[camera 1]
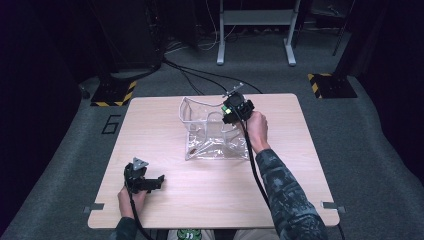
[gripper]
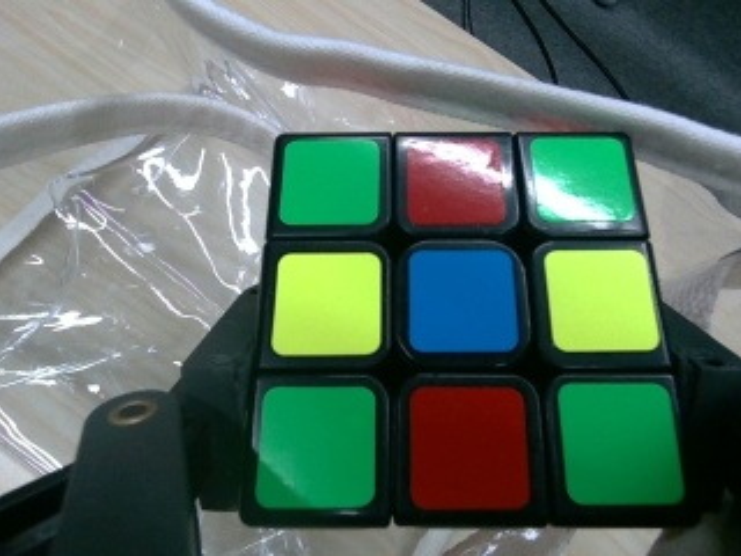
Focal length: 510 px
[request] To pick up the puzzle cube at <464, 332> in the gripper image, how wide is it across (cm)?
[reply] Maybe 5.5 cm.
